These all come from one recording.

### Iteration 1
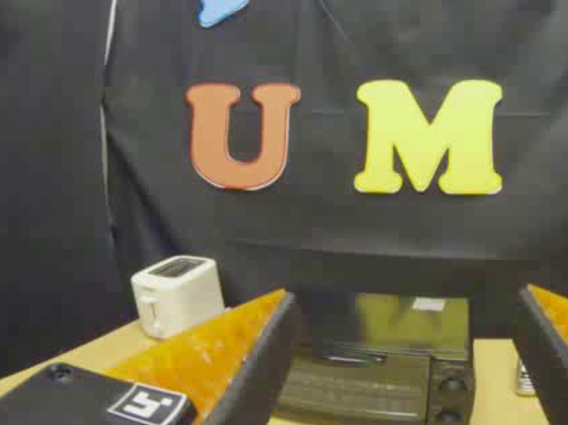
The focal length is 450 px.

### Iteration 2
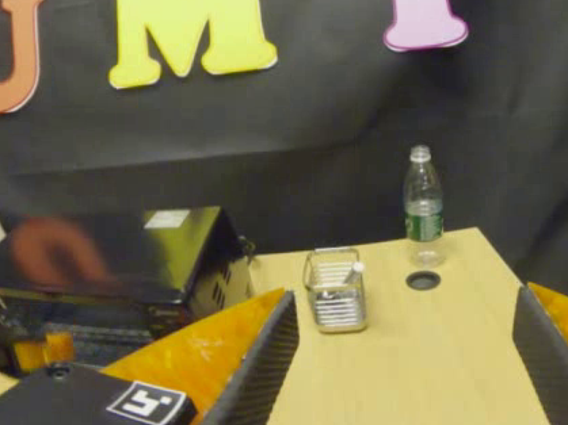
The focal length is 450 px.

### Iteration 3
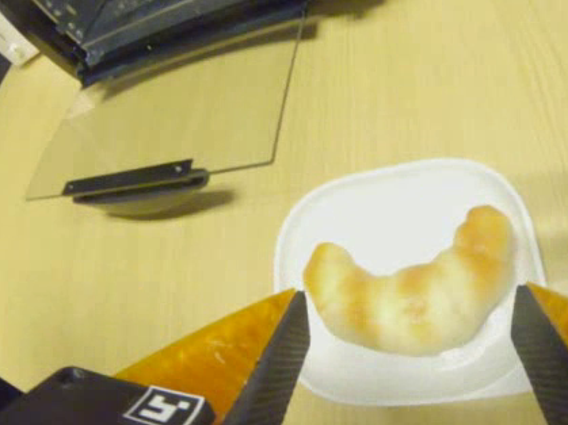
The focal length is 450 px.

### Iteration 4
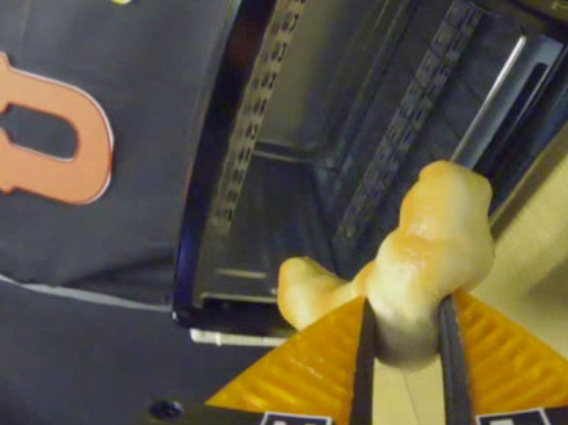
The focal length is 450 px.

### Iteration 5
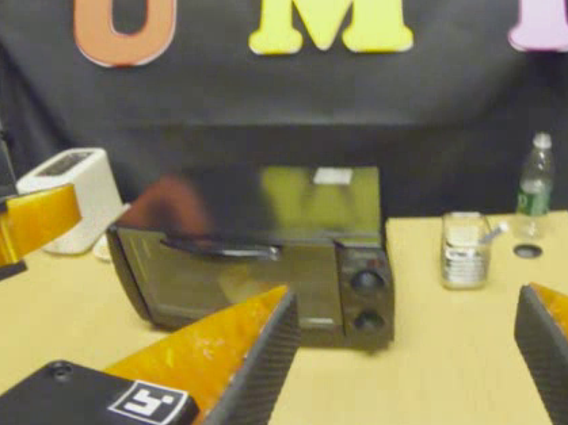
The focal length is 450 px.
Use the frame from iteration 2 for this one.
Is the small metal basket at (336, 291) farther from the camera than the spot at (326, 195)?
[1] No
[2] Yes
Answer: 1
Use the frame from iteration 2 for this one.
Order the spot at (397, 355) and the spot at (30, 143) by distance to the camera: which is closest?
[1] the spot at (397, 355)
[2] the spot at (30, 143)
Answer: 1
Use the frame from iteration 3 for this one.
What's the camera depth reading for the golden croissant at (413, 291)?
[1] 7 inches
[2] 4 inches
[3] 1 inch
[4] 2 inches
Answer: 1
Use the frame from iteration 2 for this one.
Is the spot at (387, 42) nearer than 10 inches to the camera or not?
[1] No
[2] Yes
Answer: 1
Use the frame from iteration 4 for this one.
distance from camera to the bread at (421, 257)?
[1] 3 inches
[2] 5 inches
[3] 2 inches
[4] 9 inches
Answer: 2
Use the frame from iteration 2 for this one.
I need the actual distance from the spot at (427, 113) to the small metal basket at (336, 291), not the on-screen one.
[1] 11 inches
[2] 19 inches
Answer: 2
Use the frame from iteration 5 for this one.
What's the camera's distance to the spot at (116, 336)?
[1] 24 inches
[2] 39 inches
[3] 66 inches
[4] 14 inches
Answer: 1
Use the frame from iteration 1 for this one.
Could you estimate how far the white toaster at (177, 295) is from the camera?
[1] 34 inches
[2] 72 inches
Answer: 1
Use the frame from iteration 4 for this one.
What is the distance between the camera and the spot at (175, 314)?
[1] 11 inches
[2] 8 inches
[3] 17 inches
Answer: 1
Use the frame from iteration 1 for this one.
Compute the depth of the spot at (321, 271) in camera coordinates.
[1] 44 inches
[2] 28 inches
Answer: 1
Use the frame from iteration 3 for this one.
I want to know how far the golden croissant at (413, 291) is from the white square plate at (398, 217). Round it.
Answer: 2 inches
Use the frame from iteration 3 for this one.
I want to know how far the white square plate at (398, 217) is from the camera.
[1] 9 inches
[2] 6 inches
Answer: 1
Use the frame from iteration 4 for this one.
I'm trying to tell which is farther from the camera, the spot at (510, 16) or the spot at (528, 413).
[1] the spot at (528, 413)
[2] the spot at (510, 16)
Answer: 2
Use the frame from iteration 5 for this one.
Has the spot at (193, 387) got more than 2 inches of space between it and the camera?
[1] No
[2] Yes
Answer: 2
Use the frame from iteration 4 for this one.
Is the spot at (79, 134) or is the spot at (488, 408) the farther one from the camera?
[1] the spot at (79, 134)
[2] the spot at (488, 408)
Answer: 1
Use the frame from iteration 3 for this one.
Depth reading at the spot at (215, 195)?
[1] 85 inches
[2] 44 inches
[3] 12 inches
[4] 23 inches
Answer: 3
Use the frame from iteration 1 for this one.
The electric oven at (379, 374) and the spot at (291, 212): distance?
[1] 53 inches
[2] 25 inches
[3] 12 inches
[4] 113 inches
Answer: 2
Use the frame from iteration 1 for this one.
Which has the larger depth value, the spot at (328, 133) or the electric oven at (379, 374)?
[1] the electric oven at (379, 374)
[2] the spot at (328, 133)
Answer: 2
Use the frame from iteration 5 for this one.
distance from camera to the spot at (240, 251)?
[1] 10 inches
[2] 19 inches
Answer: 2
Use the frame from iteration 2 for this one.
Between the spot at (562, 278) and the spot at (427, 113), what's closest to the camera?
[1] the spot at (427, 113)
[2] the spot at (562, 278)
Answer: 1
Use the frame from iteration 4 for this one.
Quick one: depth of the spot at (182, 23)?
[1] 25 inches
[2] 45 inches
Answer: 1
